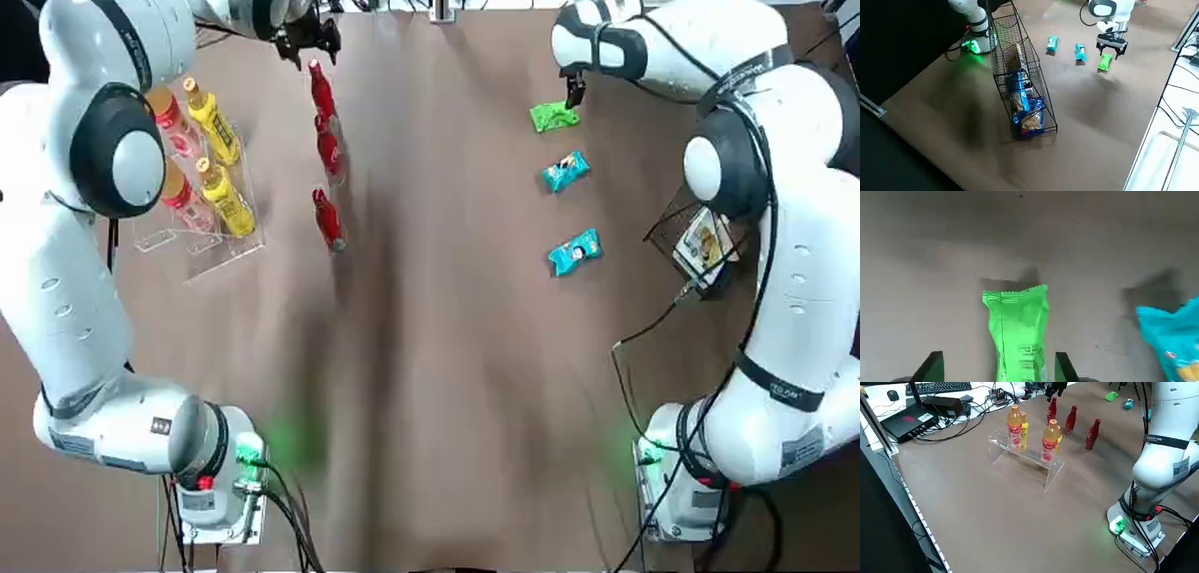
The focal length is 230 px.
Input: Please report the distance between the fingertips and the green chips at [1019, 352]. Answer in centimetres. Digits only.
Output: 2.9
